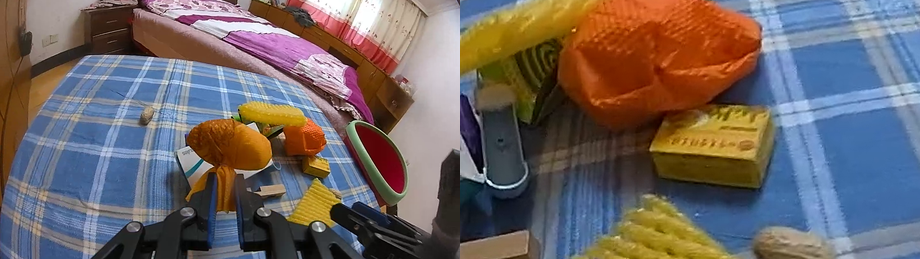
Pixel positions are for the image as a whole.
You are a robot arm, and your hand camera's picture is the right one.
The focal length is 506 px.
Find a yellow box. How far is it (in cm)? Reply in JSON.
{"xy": [714, 146], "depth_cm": 17.5}
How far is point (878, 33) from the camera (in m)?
0.22
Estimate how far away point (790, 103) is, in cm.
20.3
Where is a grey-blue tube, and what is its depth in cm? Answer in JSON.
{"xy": [505, 150], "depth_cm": 20.4}
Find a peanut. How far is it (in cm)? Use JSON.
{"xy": [792, 254], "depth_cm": 15.5}
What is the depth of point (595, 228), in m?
0.19
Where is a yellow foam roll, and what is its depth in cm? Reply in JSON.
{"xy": [534, 18], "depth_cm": 19.2}
